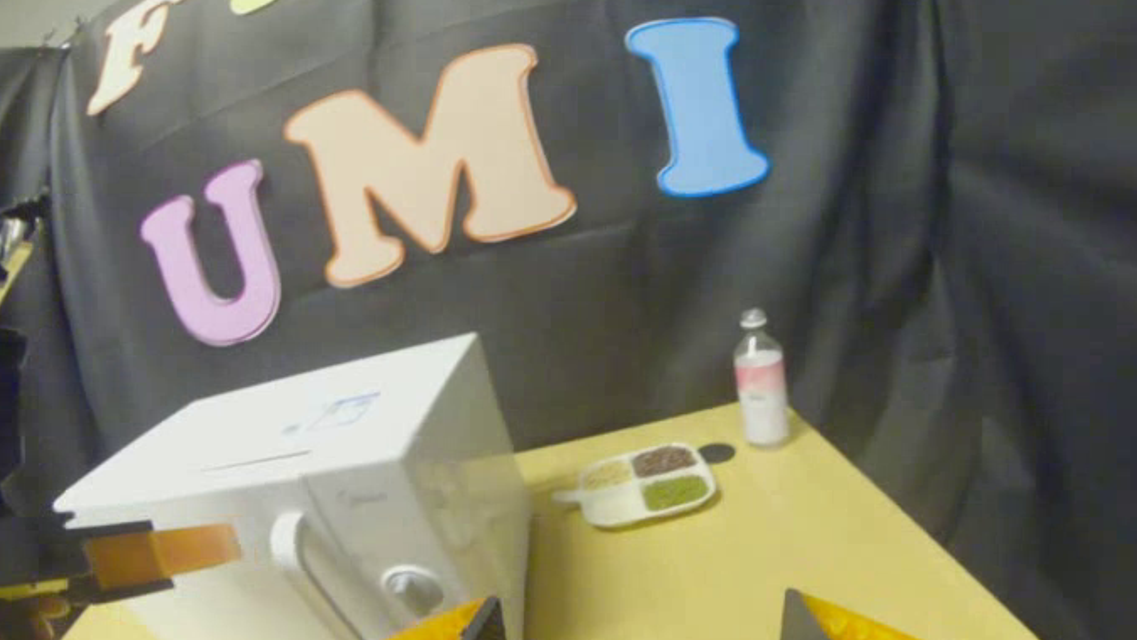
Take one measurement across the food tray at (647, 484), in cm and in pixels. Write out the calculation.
True size ≈ 17.0 cm
Edges: (574, 504), (712, 469)
Size in the image = sqrt((712 - 574)^2 + (504 - 469)^2) = 142 px
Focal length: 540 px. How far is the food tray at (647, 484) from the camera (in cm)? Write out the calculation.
Distance = focal length * true size / size in the image = 540 * 17.0 / 142 = 64.6 cm
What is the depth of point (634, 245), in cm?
69.5
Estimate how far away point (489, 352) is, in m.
0.727
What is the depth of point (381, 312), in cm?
68.5
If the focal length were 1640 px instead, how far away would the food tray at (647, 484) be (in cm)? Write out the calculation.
Distance = focal length * true size / size in the image = 1640 * 17.0 / 142 = 196.3 cm
